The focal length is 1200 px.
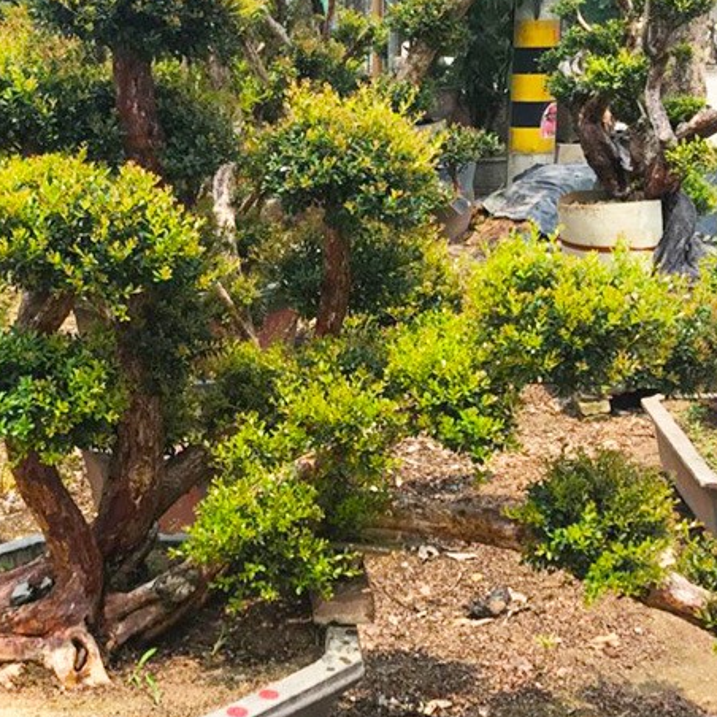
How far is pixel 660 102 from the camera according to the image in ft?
23.4

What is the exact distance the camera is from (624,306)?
8.60ft

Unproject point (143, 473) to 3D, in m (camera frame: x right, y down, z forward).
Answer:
(-0.54, 0.29, 3.03)

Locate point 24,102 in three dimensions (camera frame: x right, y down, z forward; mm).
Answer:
(-735, -564, 2708)

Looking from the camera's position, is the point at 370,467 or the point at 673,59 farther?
the point at 673,59

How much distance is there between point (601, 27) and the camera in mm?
7205

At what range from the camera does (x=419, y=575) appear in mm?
4758

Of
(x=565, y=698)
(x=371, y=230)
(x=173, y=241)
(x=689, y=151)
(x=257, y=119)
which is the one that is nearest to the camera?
(x=173, y=241)

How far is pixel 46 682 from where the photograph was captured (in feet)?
9.28

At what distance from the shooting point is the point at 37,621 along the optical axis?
9.78 ft

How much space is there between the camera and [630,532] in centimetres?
280

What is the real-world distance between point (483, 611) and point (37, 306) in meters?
2.30

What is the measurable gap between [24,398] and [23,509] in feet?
9.08

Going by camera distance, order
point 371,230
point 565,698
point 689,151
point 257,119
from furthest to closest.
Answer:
point 689,151 > point 257,119 > point 565,698 > point 371,230

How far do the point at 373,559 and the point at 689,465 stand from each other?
1.34 metres

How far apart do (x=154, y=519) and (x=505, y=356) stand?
1.08 m

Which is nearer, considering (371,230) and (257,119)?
(371,230)

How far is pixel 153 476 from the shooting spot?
304 centimetres

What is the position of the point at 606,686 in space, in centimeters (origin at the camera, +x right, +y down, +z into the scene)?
(82, 108, 390)

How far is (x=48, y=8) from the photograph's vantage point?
102 inches

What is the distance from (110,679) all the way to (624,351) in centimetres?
143

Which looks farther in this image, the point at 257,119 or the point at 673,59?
the point at 673,59

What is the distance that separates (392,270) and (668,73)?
5728mm
